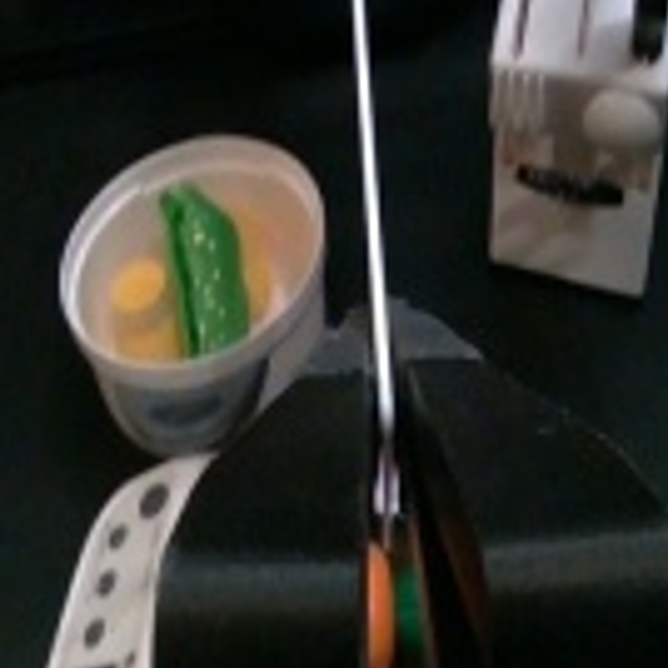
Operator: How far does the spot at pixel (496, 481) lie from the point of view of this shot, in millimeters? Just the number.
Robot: 84
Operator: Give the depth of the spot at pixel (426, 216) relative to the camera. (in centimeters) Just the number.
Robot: 41.7
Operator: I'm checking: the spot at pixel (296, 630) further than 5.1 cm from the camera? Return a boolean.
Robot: True
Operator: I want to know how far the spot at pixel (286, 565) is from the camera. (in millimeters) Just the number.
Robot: 75
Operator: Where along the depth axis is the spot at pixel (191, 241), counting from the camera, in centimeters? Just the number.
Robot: 35.8
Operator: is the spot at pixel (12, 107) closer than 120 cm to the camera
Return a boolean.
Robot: True
